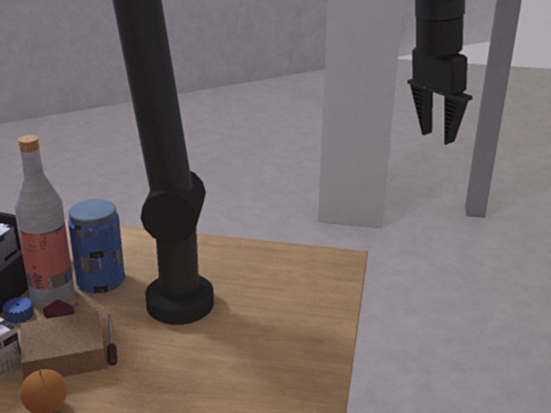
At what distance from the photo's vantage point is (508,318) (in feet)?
8.125

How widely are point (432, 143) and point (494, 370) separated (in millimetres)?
1866

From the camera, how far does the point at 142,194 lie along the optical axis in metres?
3.295

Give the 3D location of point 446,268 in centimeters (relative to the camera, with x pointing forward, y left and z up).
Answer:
(275.7, -66.0, -24.1)

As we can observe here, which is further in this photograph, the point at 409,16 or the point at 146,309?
the point at 409,16

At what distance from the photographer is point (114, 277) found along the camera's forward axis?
4.176 ft

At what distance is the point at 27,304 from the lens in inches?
47.55

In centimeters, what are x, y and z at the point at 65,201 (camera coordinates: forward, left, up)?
(321.6, 94.4, 2.1)

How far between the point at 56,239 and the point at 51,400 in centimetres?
29.8

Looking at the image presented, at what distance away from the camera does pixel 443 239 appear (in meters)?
2.957

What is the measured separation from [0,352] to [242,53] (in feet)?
12.582

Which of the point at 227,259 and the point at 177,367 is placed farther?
the point at 227,259

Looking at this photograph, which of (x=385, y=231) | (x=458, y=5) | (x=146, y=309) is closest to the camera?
(x=458, y=5)

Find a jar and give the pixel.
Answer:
[96,245]

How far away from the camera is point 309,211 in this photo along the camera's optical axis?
3.165 metres

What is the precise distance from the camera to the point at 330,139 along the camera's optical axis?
2890 mm

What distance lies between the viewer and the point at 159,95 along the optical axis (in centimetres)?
103.8

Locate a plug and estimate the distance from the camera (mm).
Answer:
(59,309), 1192 mm

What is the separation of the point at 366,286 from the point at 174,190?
5.419 ft
